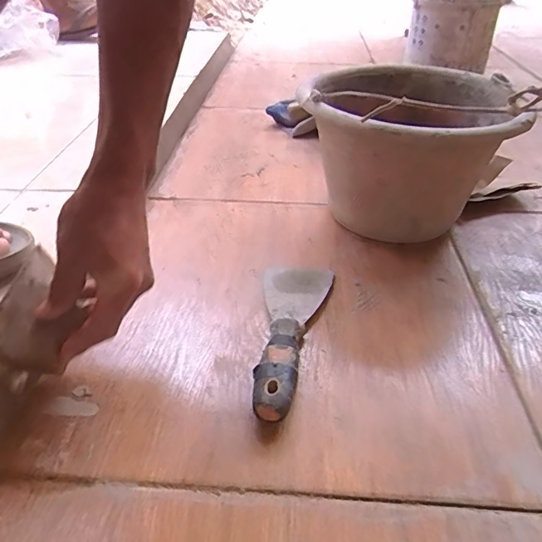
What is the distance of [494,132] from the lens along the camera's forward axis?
0.437 m

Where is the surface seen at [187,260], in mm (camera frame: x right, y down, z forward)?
(-93, -12, 525)

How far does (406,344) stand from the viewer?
0.424 m

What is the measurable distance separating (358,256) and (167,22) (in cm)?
32.0

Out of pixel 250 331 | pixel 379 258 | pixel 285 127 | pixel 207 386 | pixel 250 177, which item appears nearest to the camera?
pixel 207 386

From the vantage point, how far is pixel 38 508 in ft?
1.012

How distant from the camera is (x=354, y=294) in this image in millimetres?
483

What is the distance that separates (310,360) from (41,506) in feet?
0.729

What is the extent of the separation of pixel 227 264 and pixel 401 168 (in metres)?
0.211

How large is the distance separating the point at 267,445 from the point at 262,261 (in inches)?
9.10

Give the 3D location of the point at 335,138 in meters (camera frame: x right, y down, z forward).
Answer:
(0.067, -0.138, 0.485)

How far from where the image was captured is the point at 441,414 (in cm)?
36.3

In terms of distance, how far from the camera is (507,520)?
0.303 m

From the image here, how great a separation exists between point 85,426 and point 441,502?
26.0cm

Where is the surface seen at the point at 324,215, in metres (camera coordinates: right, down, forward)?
(0.068, -0.071, 0.599)

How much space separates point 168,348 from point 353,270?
220 mm

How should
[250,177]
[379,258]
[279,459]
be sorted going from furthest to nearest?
[250,177] > [379,258] > [279,459]

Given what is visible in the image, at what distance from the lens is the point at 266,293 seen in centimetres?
47.6

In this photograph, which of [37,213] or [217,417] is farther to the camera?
[37,213]

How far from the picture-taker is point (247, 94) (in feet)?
3.289

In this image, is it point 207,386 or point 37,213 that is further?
point 37,213

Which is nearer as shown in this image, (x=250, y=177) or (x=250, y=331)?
(x=250, y=331)

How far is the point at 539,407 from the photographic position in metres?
0.370
